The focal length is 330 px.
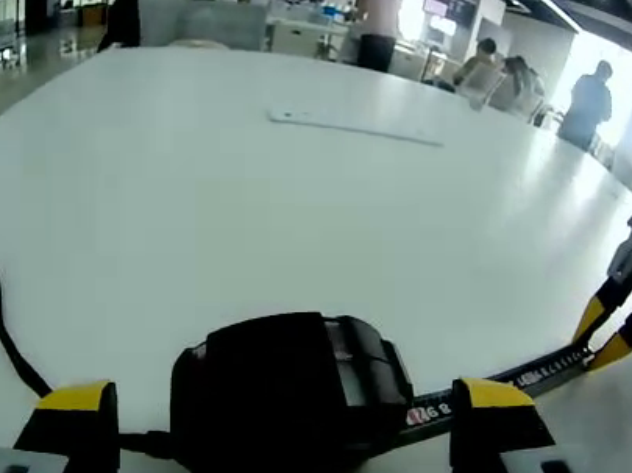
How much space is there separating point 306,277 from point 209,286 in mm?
65

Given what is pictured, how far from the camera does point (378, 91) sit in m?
0.744

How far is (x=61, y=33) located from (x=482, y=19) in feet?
20.664

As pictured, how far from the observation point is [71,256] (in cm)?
18.3

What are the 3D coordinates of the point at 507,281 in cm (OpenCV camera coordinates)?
(17.9, 4.3, 27.0)

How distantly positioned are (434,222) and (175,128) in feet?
1.025

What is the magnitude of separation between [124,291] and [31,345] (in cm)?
7.1

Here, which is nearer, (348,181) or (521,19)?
(348,181)

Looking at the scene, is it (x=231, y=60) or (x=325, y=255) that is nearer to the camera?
(x=325, y=255)

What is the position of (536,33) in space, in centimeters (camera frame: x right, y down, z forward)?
(400.7, -354.8, 410.9)

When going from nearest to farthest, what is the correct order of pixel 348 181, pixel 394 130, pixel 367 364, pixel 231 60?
pixel 367 364 < pixel 348 181 < pixel 394 130 < pixel 231 60

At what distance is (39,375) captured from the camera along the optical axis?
11.4cm

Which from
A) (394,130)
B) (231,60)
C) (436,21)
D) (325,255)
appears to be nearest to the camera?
(325,255)

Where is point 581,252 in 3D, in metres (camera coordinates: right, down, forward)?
(0.380, 0.026, 0.361)

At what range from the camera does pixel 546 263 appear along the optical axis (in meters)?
0.312

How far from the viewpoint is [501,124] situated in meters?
0.907

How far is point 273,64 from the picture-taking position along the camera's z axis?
0.753 meters

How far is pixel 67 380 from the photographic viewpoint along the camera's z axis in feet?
0.406

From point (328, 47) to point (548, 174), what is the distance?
2797mm

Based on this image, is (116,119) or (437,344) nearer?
(437,344)

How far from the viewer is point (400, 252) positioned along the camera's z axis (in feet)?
0.883

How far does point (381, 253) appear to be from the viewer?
262 mm

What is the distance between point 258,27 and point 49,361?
113.0 centimetres
